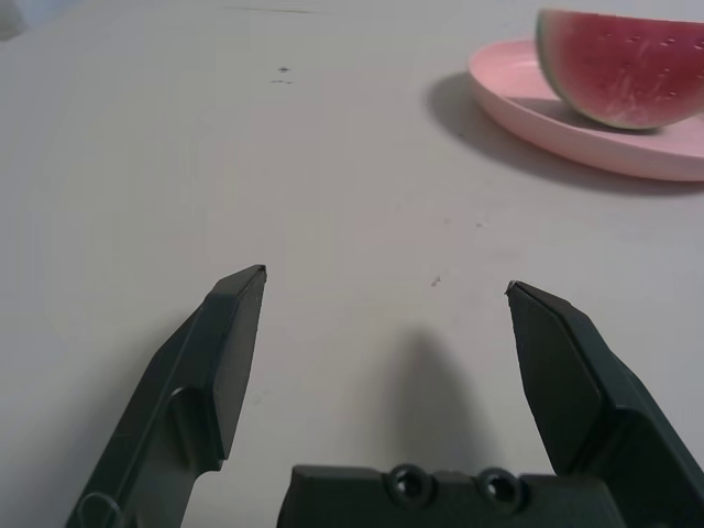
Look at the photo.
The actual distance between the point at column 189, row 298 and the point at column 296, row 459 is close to 7.9 cm.
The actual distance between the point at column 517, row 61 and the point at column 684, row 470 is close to 32.8 cm.
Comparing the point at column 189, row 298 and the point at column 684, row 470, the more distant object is the point at column 189, row 298.
